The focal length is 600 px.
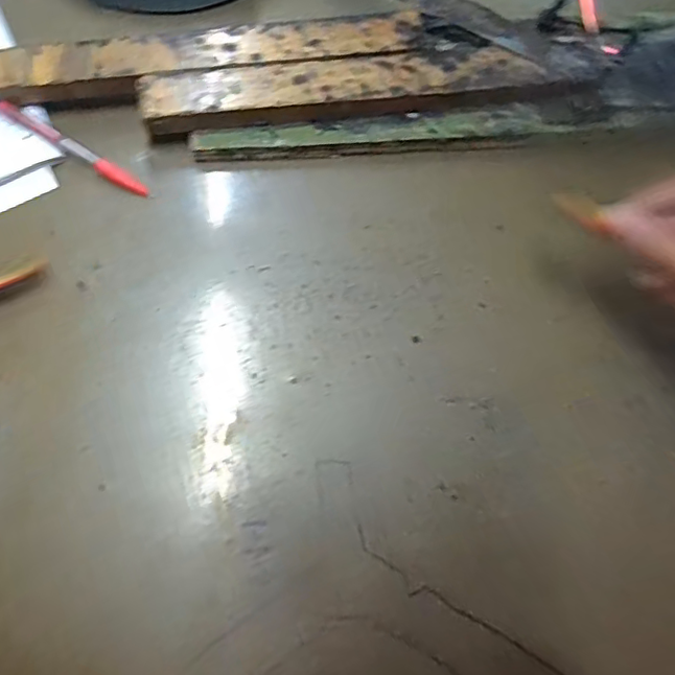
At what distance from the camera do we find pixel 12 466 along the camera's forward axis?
36.9 cm

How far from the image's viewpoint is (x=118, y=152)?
0.415 meters

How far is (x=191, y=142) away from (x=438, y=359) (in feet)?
0.754

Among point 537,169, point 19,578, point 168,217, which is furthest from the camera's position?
point 537,169

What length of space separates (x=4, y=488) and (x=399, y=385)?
0.845 feet

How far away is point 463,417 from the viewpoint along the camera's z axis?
416mm

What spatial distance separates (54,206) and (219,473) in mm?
219

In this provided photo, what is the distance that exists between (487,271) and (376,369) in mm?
107

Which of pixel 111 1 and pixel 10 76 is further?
pixel 111 1

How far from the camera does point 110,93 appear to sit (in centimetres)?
40.9

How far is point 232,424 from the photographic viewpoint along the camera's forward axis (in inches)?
15.45

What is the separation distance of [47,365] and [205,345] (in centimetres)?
10.7

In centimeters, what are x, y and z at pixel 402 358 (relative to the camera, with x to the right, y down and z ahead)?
(3.9, 0.9, 41.7)

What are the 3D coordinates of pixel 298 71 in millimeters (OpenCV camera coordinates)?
(-28, -195, 409)

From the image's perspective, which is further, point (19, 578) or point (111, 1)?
point (111, 1)

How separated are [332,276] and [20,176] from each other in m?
0.243

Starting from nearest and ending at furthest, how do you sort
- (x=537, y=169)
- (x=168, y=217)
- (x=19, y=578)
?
(x=19, y=578) → (x=168, y=217) → (x=537, y=169)

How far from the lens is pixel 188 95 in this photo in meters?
0.392

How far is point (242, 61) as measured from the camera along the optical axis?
40.4cm

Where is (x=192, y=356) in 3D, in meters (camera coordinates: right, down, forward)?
(-0.098, 0.011, 0.398)

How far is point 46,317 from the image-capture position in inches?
15.20

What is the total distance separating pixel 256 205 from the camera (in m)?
0.417
